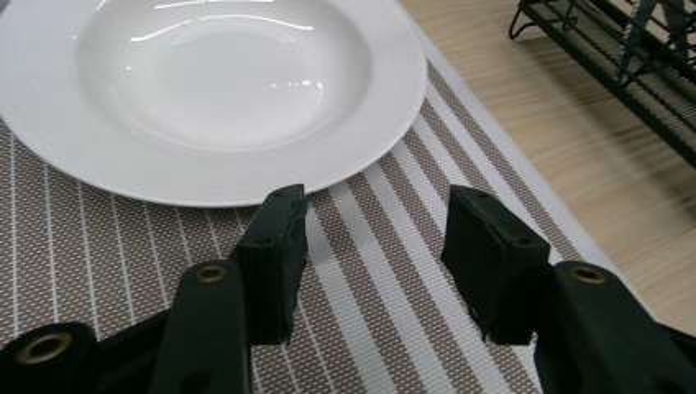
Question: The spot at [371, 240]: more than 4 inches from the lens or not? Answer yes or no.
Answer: Yes.

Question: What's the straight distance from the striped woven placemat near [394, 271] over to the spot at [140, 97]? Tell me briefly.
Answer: ~6.4 inches

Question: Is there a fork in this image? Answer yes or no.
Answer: No.

